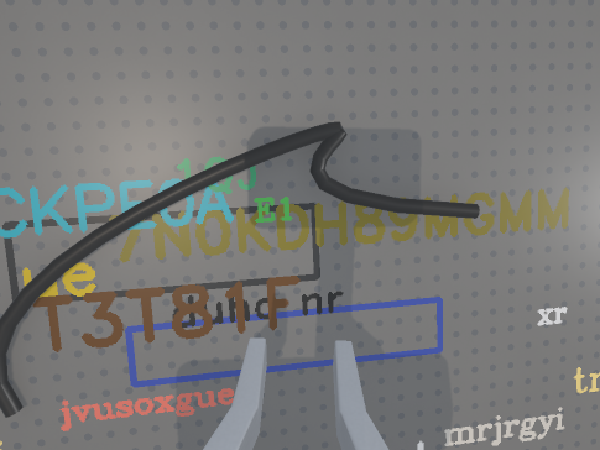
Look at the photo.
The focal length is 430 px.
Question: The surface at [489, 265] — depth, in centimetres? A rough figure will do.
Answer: 20 centimetres.

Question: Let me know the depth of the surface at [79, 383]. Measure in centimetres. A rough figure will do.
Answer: 18 centimetres.

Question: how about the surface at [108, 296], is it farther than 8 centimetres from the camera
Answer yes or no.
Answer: Yes.

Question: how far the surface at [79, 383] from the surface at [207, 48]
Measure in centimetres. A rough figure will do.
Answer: 15 centimetres.

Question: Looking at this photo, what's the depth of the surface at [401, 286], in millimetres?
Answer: 198 millimetres.

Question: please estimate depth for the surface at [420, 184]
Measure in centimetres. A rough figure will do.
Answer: 19 centimetres.

